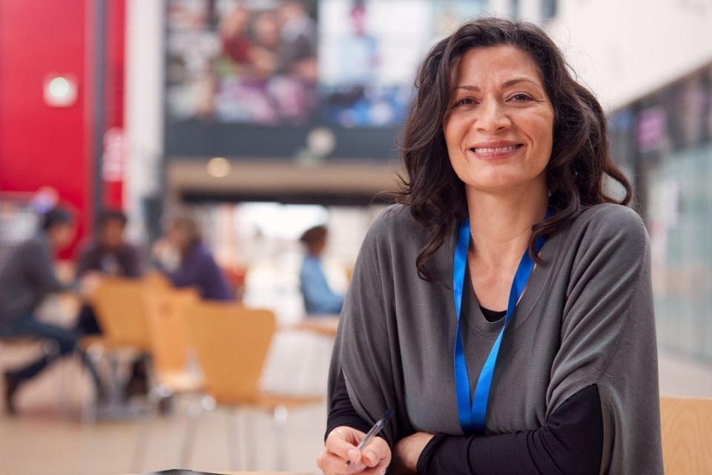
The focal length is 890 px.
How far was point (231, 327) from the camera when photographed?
3.81m

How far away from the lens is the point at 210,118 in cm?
1752

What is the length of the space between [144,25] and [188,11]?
1.26 m

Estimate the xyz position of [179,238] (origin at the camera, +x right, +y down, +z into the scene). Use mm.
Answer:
(-1261, 8, 6406)

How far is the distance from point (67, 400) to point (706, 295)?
5.63 meters

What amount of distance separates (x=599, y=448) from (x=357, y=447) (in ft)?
1.31

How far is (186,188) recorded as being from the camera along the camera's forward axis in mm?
21625

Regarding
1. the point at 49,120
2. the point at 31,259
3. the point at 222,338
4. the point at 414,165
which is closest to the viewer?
the point at 414,165

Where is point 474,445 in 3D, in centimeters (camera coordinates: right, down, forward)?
(20, 34, 148)

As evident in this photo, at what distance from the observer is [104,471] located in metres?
4.42

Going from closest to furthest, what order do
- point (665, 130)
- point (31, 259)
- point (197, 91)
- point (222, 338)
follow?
point (222, 338) → point (31, 259) → point (665, 130) → point (197, 91)

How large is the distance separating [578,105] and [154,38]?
16.7m

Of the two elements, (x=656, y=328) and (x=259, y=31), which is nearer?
(x=656, y=328)

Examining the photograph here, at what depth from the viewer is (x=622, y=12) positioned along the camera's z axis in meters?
10.0

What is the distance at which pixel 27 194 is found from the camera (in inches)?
570

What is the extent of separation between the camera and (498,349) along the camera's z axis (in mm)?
1518

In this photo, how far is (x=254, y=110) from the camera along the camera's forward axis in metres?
17.6

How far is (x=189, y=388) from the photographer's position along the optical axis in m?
4.08

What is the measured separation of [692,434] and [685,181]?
7578mm

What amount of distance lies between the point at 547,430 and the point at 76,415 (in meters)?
5.25

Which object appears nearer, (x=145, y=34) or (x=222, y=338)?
(x=222, y=338)

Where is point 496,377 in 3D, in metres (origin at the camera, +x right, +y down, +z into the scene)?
(0.24, 0.24, 1.52)

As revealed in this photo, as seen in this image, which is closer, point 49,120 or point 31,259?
point 31,259
